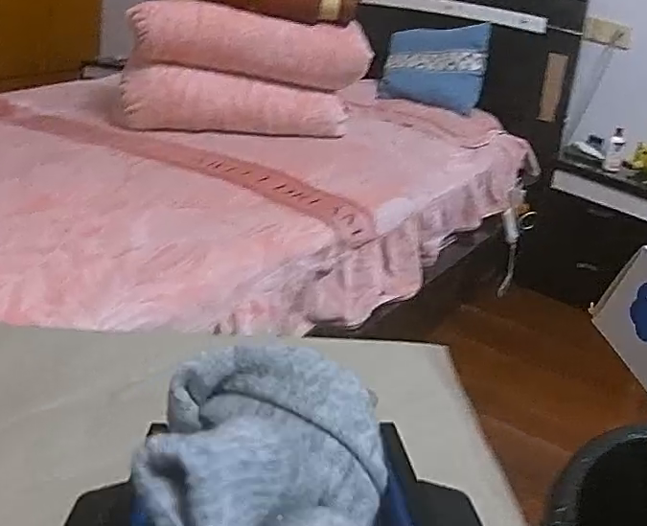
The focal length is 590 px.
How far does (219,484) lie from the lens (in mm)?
84

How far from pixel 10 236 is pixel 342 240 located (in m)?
0.554

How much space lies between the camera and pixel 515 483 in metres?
1.105

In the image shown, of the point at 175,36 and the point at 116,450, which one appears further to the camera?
the point at 175,36

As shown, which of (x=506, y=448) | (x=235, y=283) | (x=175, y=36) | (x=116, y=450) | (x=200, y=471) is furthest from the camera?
(x=175, y=36)

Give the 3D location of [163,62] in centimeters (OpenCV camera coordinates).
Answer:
(-39.9, -51.7, 140.9)

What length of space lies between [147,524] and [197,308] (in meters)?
0.670

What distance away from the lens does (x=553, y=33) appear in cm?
196.6

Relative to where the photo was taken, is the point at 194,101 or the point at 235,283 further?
the point at 194,101

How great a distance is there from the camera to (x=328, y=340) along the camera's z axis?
55.6 centimetres

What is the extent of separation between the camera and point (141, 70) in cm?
142.3

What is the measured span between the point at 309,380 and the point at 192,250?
2.450 feet

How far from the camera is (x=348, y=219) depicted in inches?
42.22

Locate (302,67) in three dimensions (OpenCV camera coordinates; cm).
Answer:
(-4.8, -49.8, 144.5)

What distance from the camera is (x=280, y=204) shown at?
3.468 feet

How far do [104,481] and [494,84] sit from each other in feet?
6.873

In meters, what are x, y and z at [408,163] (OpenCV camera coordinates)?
(0.217, -0.252, 1.468)

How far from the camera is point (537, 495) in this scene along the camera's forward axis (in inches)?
42.37

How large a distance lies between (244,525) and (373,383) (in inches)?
16.81

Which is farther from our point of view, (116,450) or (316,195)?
(316,195)

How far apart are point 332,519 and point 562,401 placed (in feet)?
4.839

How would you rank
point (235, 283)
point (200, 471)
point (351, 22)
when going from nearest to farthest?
point (200, 471)
point (235, 283)
point (351, 22)

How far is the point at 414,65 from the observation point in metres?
2.079
